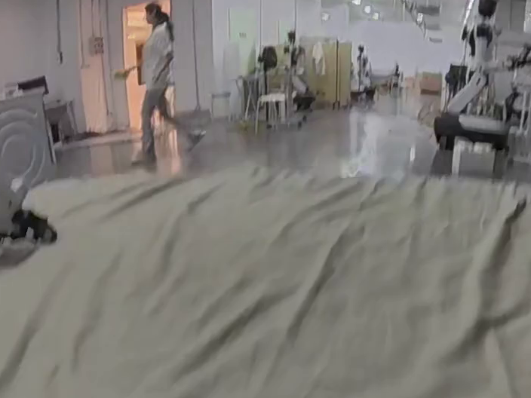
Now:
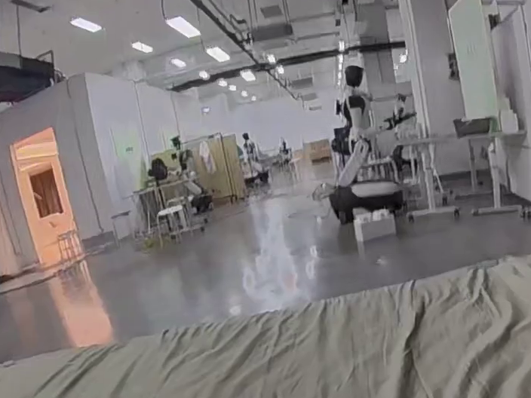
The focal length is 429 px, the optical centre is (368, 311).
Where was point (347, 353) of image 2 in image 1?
[442, 215]
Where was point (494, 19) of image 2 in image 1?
out of view
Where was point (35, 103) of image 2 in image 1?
out of view
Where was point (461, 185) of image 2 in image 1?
out of view
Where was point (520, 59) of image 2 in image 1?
out of view
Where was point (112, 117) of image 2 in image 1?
[232, 0]
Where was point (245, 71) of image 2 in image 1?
out of view
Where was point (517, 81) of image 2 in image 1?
out of view
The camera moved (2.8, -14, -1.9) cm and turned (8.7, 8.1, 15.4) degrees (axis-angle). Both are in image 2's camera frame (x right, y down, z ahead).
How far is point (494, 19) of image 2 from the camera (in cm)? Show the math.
Same point in image 1: out of view, so can't triangulate
Estimated depth: about 343.3 cm
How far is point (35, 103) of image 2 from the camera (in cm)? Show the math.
Same point in image 1: out of view, so can't triangulate
Estimated depth: about 514.0 cm
